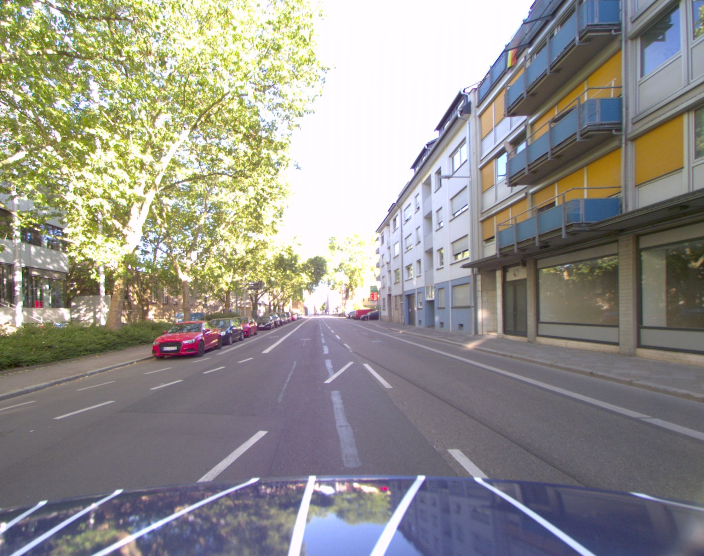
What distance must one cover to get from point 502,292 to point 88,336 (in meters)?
18.5

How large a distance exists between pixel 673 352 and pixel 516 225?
7772 mm

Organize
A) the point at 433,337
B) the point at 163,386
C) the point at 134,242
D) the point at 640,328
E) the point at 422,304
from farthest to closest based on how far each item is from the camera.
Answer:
1. the point at 422,304
2. the point at 433,337
3. the point at 134,242
4. the point at 640,328
5. the point at 163,386

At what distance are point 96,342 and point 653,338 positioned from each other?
1826 centimetres

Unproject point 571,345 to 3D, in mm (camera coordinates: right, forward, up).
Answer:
(7454, 11971, -2416)

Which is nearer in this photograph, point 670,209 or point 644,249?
point 670,209

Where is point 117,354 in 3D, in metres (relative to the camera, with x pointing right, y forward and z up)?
(-10.02, 12.27, -3.24)

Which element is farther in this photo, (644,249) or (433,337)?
(433,337)

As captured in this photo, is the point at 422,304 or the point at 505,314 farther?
the point at 422,304

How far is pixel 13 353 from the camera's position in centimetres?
816

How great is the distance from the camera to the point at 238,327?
718 inches

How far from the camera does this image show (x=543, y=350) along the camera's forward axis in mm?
12413

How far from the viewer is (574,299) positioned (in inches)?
549

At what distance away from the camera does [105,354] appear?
38.4ft

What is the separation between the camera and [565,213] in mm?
10368

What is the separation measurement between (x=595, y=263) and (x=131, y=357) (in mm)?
17175

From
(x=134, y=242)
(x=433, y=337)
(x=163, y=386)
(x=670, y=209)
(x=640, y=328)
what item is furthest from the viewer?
(x=433, y=337)

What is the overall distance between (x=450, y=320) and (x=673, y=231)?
1344 centimetres

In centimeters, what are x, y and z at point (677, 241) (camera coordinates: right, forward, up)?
(774, 901, 79)

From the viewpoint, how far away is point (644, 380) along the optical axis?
7.61 m

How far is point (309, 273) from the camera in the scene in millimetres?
57929

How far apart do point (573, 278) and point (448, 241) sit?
9.08 m

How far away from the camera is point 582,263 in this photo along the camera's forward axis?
11850 millimetres
